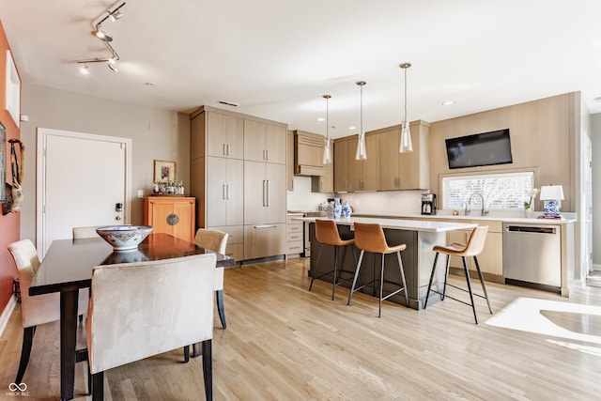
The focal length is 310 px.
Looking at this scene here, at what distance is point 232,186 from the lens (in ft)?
16.0

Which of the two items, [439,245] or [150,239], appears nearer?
[150,239]

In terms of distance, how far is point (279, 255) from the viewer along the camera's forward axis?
550 centimetres

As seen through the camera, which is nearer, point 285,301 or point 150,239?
point 150,239

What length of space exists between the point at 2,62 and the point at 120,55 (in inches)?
35.2

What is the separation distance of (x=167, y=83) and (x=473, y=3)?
3.22m

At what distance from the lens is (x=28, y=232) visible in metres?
3.70

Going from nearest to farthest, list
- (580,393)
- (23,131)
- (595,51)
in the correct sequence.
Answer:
1. (580,393)
2. (595,51)
3. (23,131)

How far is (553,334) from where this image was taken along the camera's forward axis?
2.46 m

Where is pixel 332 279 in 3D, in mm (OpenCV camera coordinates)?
(425, 1036, 4016)

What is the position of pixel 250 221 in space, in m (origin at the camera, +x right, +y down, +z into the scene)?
(-0.84, 0.34, 5.11)

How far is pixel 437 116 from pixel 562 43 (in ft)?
7.59

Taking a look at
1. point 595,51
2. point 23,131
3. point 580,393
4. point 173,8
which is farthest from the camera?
point 23,131

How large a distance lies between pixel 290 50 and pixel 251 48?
37 centimetres

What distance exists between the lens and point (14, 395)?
1.69 m

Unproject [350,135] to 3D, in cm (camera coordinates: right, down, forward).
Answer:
(107, -138, 653)

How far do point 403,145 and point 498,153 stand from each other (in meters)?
2.29

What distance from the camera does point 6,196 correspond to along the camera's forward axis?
264cm

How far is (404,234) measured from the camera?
10.6ft

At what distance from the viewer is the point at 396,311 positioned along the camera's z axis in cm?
299

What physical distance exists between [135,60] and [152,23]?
2.62 feet

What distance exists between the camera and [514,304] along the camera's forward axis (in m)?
3.20

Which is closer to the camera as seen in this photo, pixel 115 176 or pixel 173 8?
pixel 173 8
